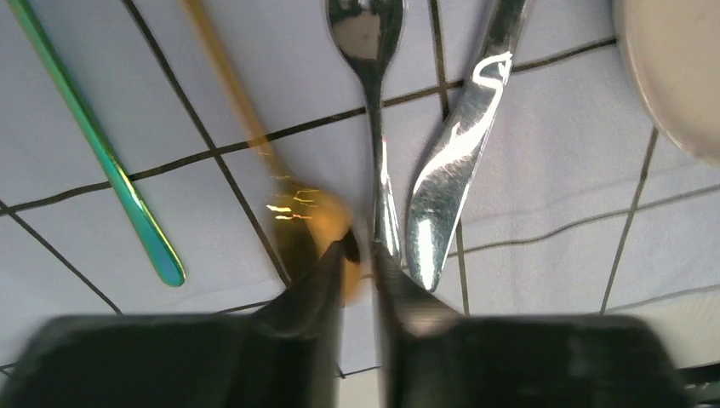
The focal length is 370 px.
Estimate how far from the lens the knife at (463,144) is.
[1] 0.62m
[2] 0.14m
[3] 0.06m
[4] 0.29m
2

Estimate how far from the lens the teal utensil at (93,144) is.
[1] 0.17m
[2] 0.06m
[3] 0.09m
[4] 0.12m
4

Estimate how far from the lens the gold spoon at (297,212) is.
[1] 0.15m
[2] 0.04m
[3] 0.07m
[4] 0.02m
1

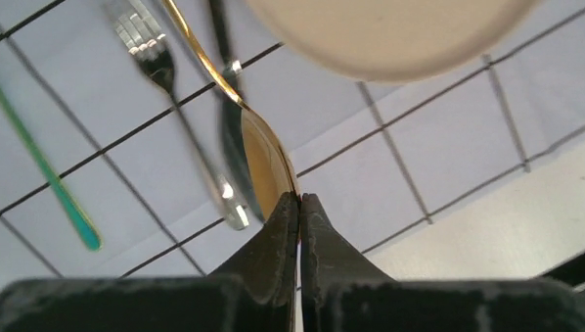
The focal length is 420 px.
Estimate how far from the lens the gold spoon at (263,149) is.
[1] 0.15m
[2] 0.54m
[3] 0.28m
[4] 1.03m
1

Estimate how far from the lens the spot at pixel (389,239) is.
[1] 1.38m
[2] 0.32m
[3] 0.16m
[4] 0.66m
2

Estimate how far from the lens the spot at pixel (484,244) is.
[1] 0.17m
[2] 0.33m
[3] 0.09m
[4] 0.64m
2

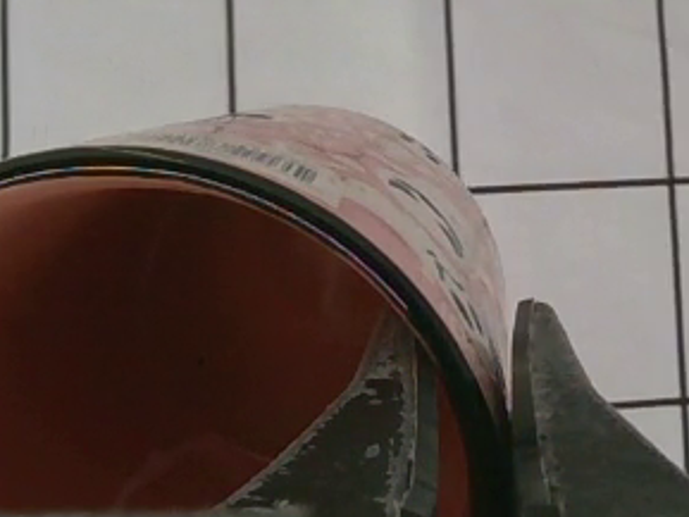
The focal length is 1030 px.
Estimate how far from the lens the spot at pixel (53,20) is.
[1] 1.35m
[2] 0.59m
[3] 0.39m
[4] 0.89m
3

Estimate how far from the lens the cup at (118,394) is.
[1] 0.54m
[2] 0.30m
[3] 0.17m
3

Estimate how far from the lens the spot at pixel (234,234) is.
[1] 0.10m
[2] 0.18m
2

